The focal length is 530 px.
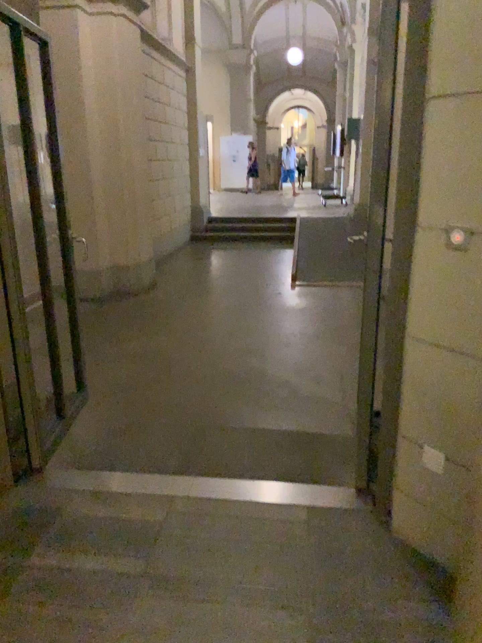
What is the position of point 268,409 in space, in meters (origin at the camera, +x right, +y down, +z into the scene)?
(0.18, 0.58, 3.25)

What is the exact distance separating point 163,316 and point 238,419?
6.86 feet

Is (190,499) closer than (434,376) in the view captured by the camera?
No

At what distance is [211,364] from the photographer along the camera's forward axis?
3961mm

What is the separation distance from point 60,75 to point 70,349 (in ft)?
8.32

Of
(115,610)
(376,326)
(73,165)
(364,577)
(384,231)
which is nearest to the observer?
(115,610)

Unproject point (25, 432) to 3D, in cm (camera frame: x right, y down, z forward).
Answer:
(-103, 57, 256)

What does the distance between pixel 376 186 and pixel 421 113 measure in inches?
17.7

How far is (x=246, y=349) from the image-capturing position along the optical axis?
425 centimetres

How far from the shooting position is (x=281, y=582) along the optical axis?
1.90 m

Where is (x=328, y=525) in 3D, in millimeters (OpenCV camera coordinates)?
(367, 869, 2199)

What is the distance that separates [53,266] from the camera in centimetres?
298

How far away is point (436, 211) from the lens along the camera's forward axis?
177 cm

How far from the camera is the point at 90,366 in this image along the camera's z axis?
389 centimetres

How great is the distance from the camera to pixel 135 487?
2.47m

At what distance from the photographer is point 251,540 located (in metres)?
2.11

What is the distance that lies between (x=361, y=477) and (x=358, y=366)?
0.51m

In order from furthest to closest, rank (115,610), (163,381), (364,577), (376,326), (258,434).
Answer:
(163,381), (258,434), (376,326), (364,577), (115,610)

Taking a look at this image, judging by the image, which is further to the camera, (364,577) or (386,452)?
(386,452)

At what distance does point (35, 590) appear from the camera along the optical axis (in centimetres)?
187

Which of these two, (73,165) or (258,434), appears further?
(73,165)

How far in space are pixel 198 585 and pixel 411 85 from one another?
1.90 metres

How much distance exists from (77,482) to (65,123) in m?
3.28
